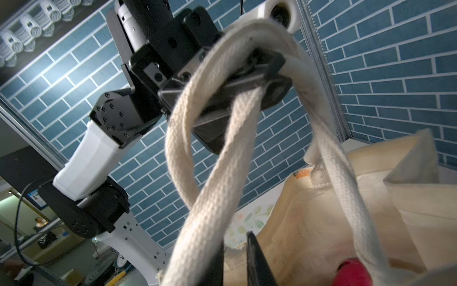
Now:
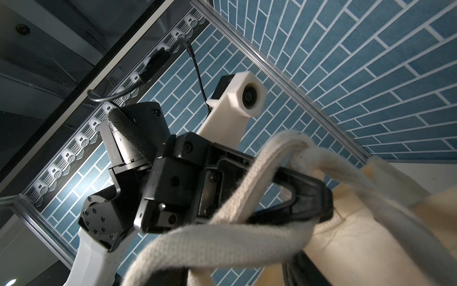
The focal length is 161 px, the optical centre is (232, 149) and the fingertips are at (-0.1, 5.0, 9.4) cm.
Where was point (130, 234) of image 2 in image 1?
[141, 136]
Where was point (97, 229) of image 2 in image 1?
[115, 125]
